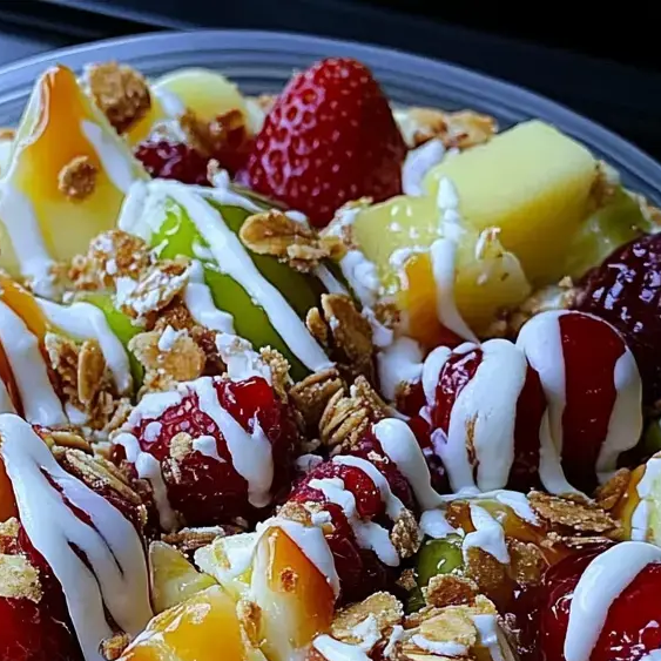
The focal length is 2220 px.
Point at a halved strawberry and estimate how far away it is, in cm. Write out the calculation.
Position in the image: (328, 142)
Opposite edges: (274, 197), (379, 86)
Size in the image = √((379 − 274)² + (197 − 86)²) = 153 px
Real size ≈ 2.3 cm
Distance from the camera = focal length × real size ÷ size in the image = 2220 × 2.3 ÷ 153 = 33.4 cm
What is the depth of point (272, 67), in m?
0.382
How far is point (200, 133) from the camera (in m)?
0.352
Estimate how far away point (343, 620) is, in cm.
27.6
